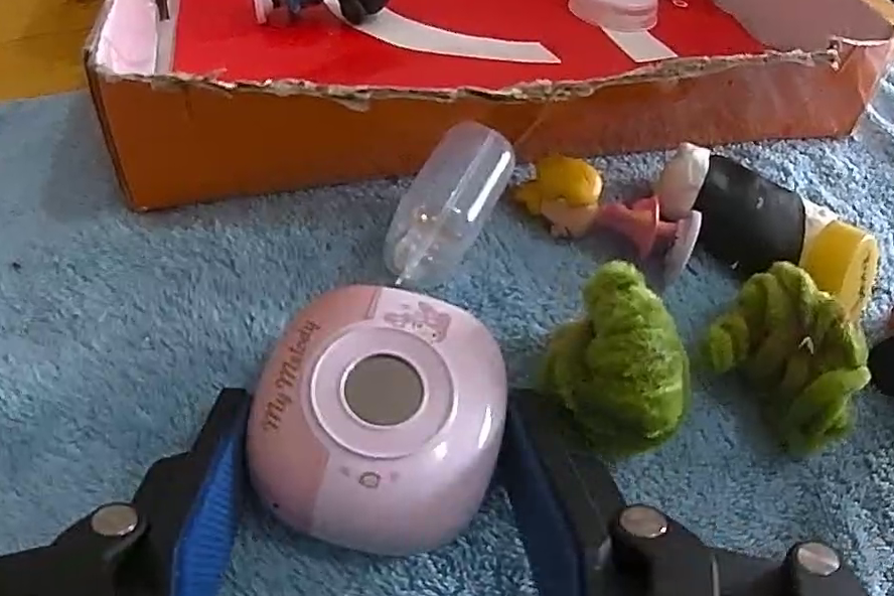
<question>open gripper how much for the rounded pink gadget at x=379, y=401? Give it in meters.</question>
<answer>Just about 0.044 m.</answer>
